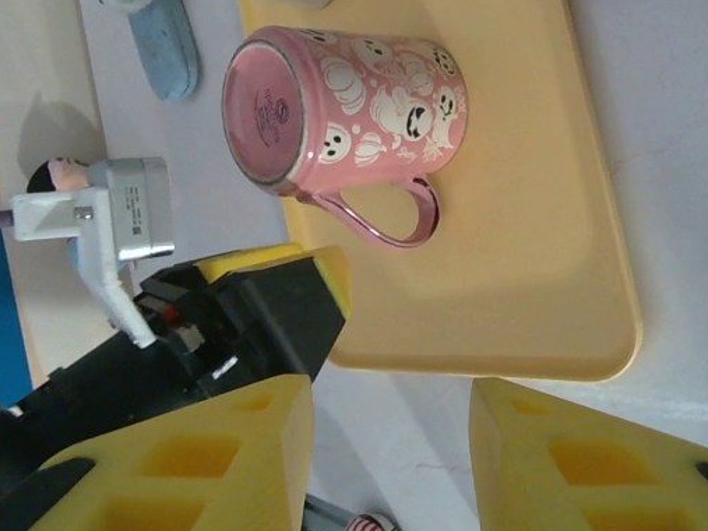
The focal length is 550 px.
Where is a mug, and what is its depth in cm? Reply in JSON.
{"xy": [328, 112], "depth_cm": 25.1}
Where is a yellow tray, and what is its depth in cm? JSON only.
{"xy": [518, 291], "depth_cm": 31.8}
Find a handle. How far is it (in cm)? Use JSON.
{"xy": [416, 186], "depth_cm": 34.1}
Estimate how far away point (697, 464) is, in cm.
6.3
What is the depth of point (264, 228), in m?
0.505
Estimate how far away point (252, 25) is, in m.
0.464
